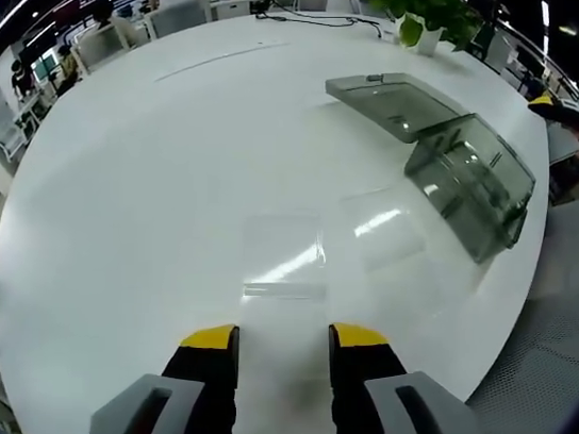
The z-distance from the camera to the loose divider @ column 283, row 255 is 14.2 centimeters.
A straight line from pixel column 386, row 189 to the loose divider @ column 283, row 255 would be 10.1 centimeters long.
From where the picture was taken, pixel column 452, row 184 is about 17.9 centimeters away.
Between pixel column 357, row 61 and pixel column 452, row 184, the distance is 30.0 centimeters.
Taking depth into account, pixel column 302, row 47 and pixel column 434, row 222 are 41.2 centimeters apart.
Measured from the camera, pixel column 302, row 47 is 35.9 centimeters away.
